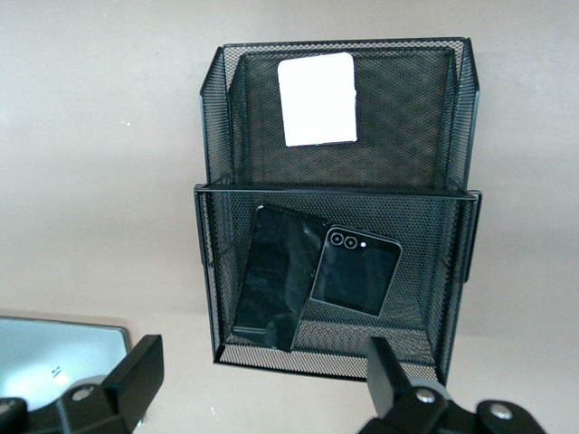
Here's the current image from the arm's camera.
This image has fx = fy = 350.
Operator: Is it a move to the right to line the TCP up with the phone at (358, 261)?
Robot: Yes.
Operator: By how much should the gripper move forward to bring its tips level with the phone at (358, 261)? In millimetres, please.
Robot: 172 mm.
